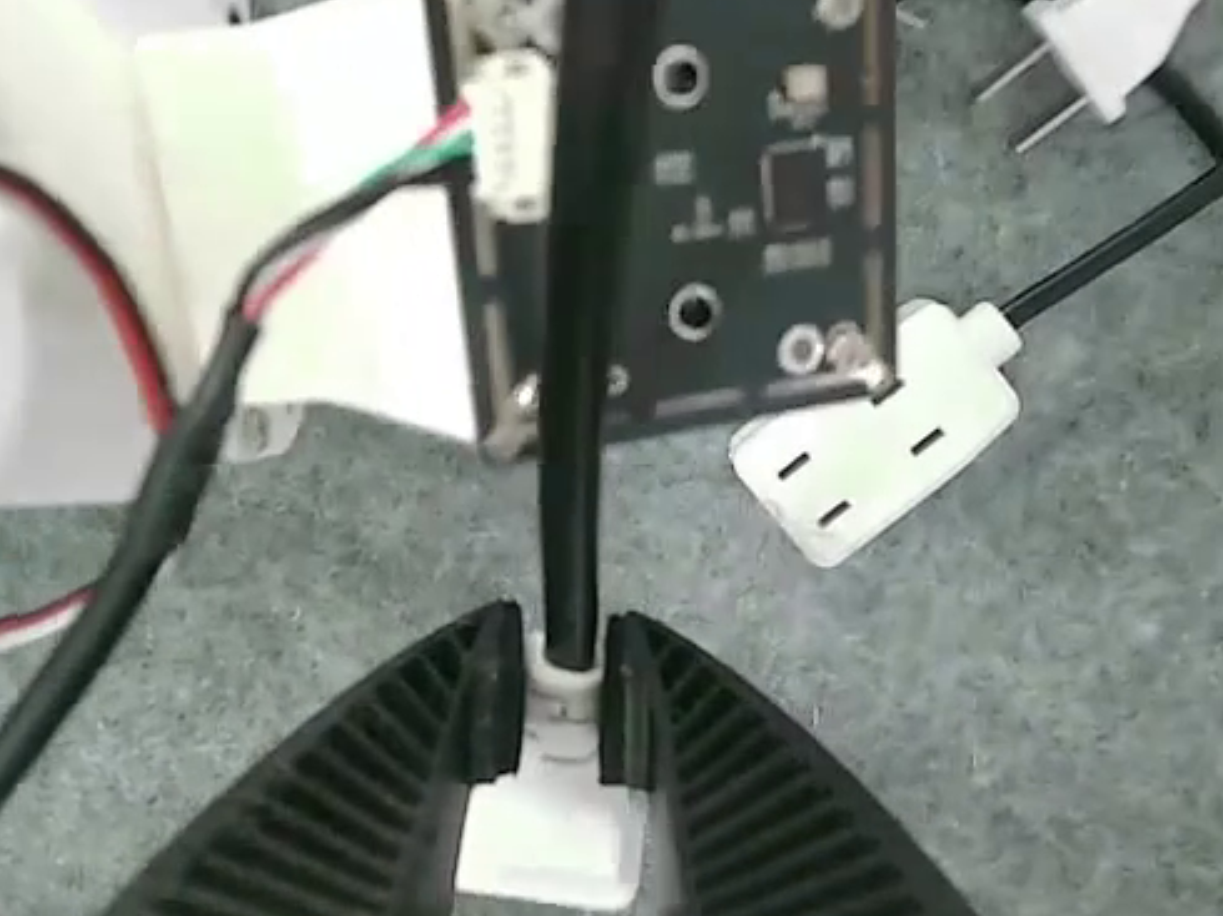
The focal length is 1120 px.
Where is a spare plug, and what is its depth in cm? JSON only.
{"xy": [1121, 23], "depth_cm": 19.4}
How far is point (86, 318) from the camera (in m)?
0.106
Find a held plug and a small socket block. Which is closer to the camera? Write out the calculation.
Held plug: at (542, 839), depth ≈ 13.1 cm
Small socket block: at (879, 455), depth ≈ 20.9 cm
Comparison: 13.1 < 20.9
Closer: held plug
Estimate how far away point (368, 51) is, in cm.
9.6
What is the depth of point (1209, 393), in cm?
22.8
